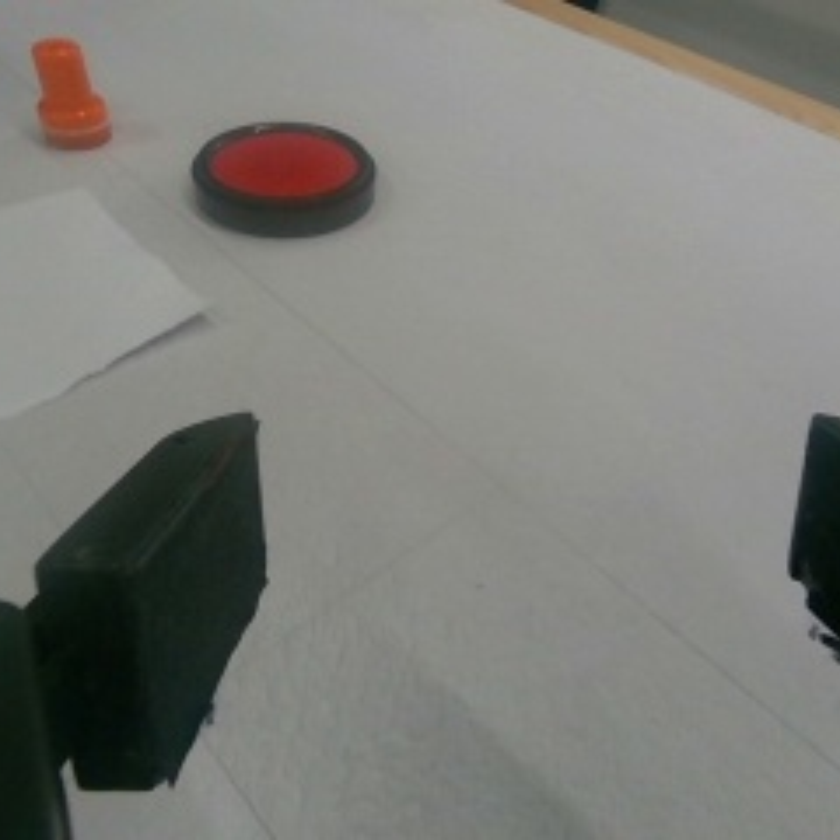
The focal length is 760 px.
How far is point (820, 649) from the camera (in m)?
0.173
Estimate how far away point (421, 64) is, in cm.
40.4
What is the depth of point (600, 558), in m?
0.185
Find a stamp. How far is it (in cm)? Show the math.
Pixel: (68, 92)
Edge pixels: (40, 97), (96, 91)
Size in the image = √((96 − 40)² + (97 − 91)²) = 56 px
Real size ≈ 2.1 cm
Depth = focal length × real size / size in the image = 760 × 2.1 / 56 = 28.5 cm
